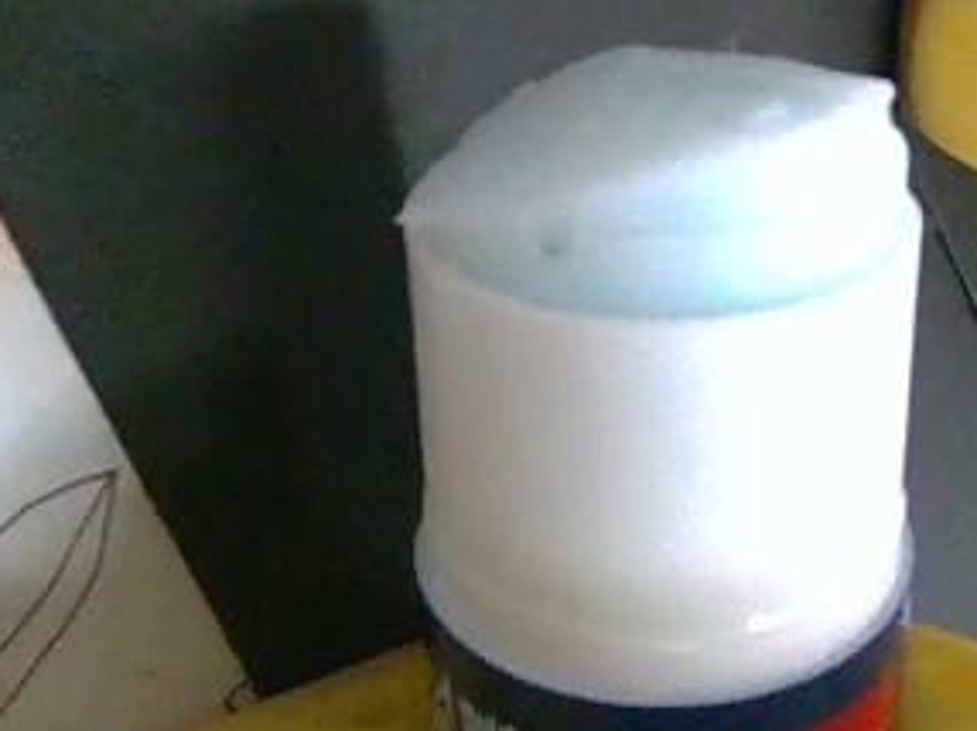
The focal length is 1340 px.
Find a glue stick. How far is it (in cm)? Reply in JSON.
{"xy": [664, 251], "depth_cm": 5.3}
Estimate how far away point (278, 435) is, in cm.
8.1
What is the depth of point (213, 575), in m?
0.079
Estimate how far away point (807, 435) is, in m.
0.057
